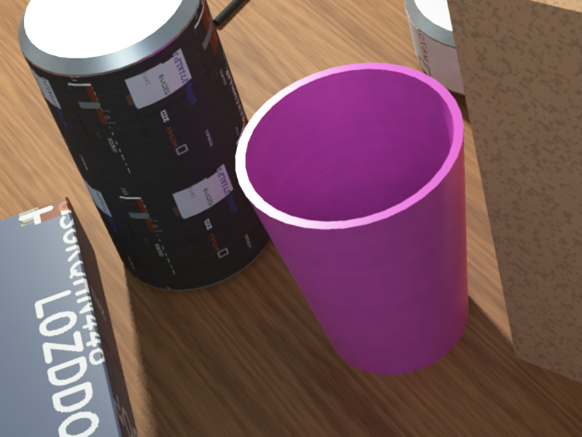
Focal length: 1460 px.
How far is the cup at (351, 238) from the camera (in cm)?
52.0
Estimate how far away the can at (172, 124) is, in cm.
53.3
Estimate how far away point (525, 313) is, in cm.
48.9
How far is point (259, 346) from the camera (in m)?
0.544
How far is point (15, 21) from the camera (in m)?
0.717
